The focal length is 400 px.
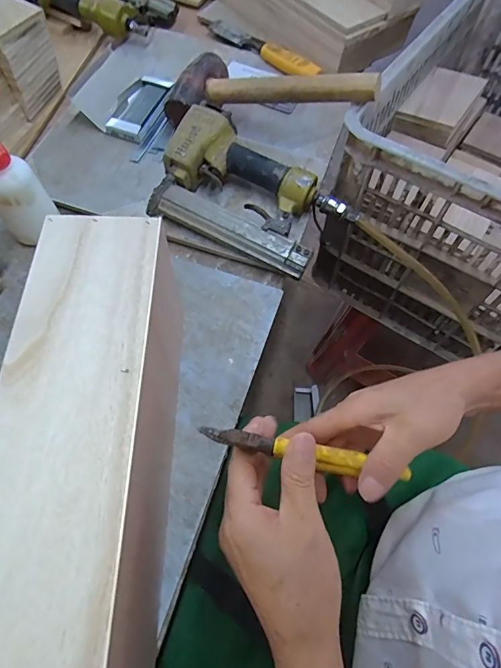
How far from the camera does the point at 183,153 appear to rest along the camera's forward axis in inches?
19.43

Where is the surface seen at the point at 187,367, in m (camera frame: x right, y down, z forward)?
(-0.070, 0.037, 0.440)

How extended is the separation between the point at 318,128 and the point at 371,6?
0.702 feet

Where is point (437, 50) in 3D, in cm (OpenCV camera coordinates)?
(29.1, -44.0, 62.1)

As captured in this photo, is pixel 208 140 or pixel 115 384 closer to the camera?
pixel 115 384

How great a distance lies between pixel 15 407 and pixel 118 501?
0.291ft

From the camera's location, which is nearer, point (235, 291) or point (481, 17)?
point (235, 291)

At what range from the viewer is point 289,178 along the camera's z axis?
19.50 inches

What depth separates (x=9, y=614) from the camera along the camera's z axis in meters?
0.20

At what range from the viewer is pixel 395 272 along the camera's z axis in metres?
0.61

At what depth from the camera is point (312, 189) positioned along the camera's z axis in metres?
0.50

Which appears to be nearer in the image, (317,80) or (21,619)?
(21,619)

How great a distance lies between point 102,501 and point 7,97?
573 millimetres

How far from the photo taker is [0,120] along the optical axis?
0.54 m

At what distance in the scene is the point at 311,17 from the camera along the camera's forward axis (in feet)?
2.01

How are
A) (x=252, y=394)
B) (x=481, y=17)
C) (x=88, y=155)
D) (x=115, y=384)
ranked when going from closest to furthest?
(x=115, y=384), (x=88, y=155), (x=481, y=17), (x=252, y=394)

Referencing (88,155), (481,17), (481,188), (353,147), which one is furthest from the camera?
(481,17)

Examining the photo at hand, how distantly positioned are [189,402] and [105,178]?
13.39 inches

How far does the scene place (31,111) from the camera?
57.0 cm

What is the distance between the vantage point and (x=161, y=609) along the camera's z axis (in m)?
0.34

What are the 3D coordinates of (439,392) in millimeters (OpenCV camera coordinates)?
(132, 41, 280)

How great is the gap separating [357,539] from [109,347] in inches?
11.09

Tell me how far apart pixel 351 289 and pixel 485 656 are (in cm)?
57.3
